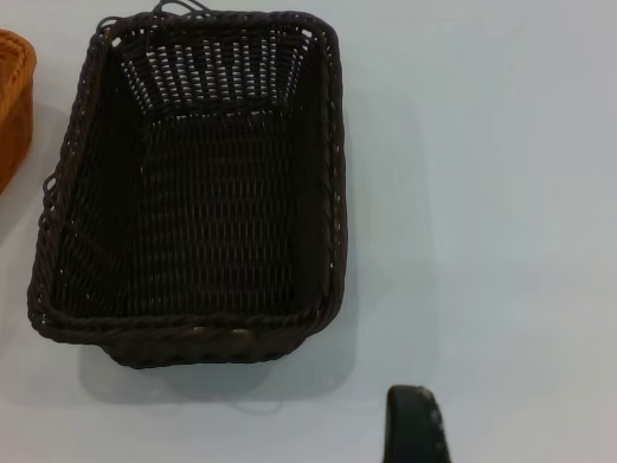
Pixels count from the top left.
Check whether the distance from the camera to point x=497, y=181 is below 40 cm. No
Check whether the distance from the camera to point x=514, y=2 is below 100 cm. Yes
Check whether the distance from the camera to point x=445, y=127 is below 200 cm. Yes
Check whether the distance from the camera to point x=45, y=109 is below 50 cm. No
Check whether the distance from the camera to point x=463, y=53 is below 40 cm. No
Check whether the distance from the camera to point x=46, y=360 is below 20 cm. No
